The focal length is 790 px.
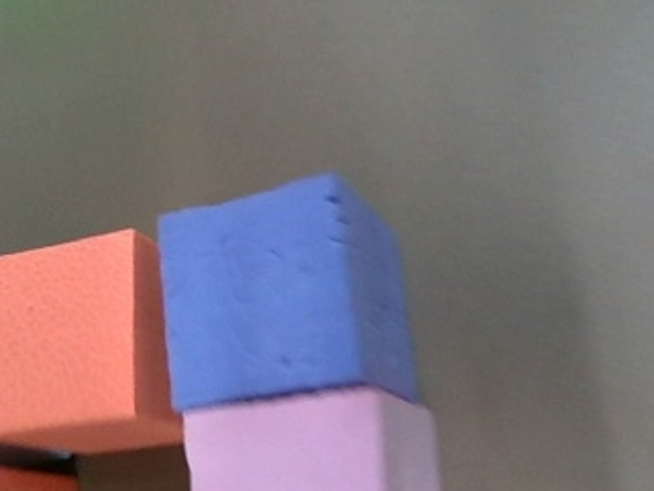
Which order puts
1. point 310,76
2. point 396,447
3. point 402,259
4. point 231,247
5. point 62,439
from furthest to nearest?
point 310,76
point 402,259
point 62,439
point 231,247
point 396,447

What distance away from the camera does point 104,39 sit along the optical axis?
1.221ft

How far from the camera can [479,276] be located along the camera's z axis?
268 mm

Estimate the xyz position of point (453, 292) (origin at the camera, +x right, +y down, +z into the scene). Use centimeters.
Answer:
(4.4, 1.6, 27.0)

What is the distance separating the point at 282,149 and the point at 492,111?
8.3 centimetres

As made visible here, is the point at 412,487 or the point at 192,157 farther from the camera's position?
the point at 192,157

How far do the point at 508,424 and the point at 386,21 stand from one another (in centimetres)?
16.4

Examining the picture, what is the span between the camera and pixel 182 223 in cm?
24.7

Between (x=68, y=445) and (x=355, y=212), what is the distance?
12.8 centimetres

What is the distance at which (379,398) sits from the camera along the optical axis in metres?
0.213

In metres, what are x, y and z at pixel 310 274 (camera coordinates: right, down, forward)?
(-0.004, 0.008, 0.225)

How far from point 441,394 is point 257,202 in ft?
0.288

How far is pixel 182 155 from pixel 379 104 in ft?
0.282

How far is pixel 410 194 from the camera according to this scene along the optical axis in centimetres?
28.8

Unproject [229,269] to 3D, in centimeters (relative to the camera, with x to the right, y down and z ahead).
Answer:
(-2.9, 0.8, 23.6)

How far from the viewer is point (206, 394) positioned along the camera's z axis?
22.5 centimetres

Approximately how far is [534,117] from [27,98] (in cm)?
23.4

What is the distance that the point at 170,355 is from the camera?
23.4 centimetres

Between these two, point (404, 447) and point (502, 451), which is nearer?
point (404, 447)

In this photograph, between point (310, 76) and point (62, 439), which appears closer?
point (62, 439)

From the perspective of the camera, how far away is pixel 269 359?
22.1 cm

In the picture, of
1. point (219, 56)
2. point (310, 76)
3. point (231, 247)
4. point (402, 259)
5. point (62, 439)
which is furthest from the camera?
point (219, 56)

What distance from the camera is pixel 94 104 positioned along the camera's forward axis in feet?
1.185
